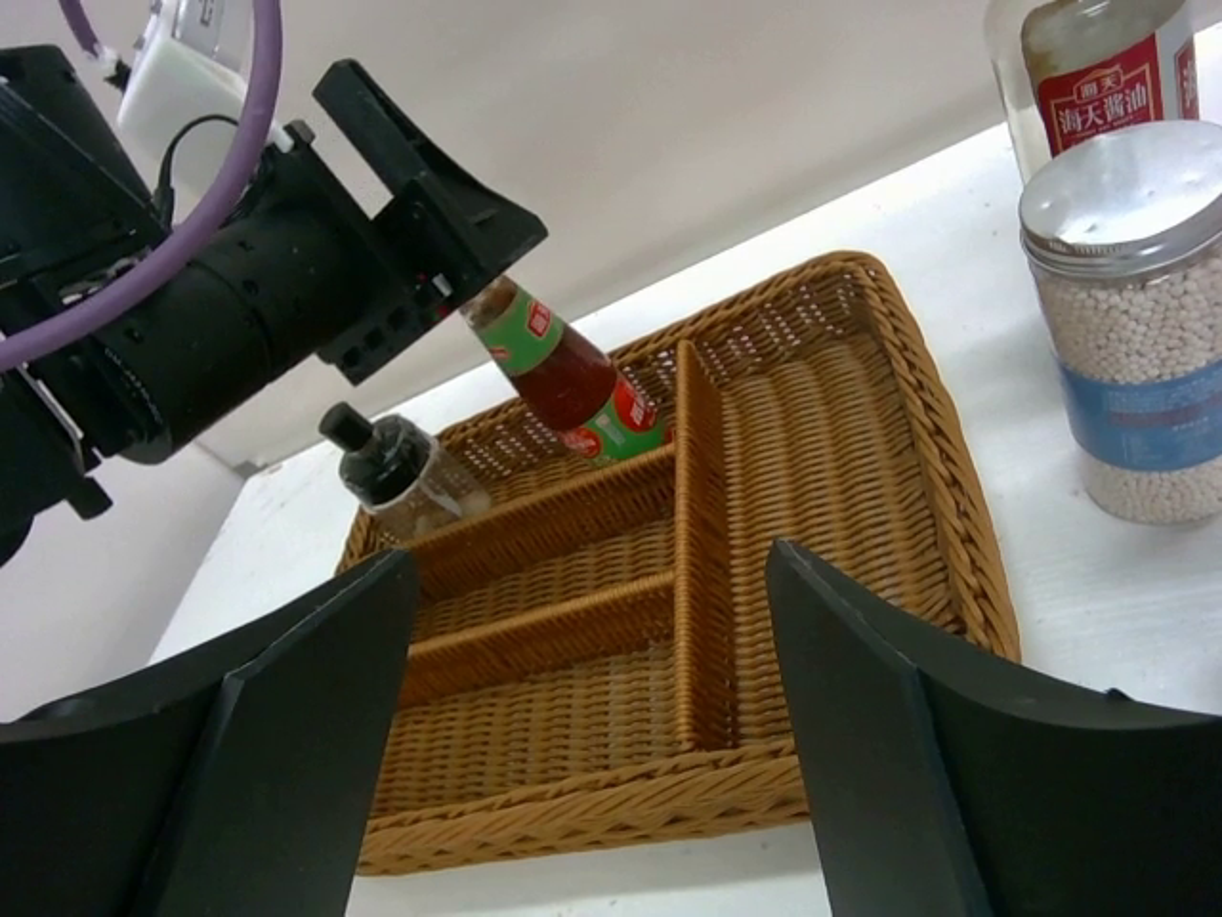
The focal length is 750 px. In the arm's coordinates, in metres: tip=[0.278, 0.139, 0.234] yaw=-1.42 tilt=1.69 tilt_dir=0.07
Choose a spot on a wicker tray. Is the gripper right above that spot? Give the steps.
Wicker tray: at (592, 702)
Spot straight below the gripper: (925, 883)
Offset right in the picture ≈ -0.139 m
Offset up in the picture ≈ 0.114 m
Picture right, in the arm's axes = (cos(yaw), sin(yaw)) = (cos(-1.42), sin(-1.42)) = (0.150, -0.989)
Picture up, in the arm's axes = (-sin(yaw), cos(yaw)) = (0.989, 0.150)
Move = offset right * picture right + offset up * picture up = -0.139 * (0.150, -0.989) + 0.114 * (0.989, 0.150) = (0.092, 0.155) m
Goal = tip + move = (0.278, 0.139) + (0.092, 0.155) = (0.370, 0.294) m
Length of the move = sqrt(0.092^2 + 0.155^2) = 0.180 m
Lined up (within 0.02 m)? 0.180 >= 0.02, so no
